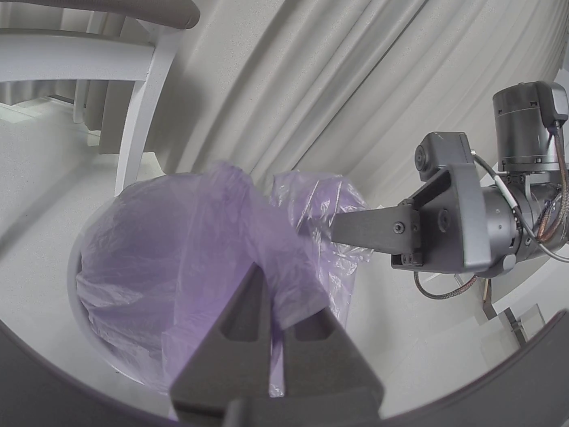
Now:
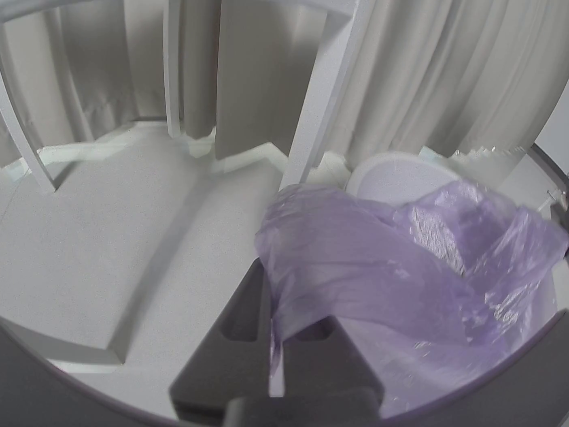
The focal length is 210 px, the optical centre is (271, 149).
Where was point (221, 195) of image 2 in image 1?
[90, 184]
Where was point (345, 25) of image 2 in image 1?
[142, 86]
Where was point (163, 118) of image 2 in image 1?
[72, 103]
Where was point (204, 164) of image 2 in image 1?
[89, 153]
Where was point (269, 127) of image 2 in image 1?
[152, 138]
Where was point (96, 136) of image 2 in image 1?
[14, 101]
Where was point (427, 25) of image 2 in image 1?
[304, 87]
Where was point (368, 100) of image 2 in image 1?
[239, 139]
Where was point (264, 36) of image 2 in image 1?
hidden
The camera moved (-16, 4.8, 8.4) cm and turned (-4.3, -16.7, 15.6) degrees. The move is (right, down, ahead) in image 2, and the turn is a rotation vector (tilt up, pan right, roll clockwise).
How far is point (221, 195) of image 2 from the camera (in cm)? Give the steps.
In image 1: (90, 184)
Lens distortion: too large to triangulate
Depth ≈ 42.3 cm
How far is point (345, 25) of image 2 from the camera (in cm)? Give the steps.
In image 1: (142, 86)
Lens distortion: too large to triangulate
Depth ≈ 15.6 cm
